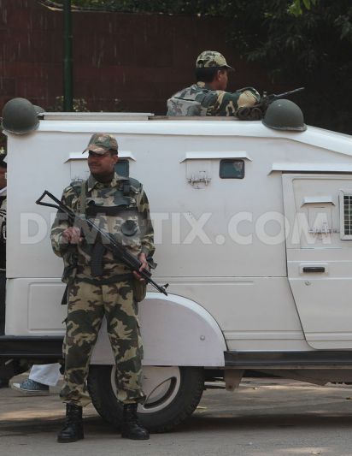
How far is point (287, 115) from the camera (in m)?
14.83
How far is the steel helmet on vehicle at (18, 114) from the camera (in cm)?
1464.1
